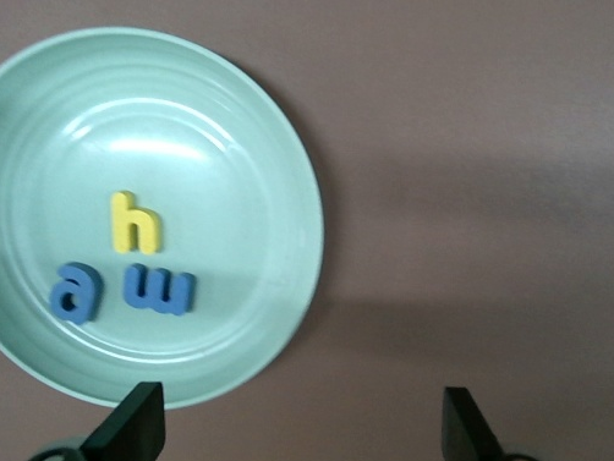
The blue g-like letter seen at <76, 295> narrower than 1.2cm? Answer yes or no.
No.
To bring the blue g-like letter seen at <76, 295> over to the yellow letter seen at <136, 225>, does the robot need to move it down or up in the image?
up
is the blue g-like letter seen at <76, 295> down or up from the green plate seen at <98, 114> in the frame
down
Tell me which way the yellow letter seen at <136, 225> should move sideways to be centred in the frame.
right
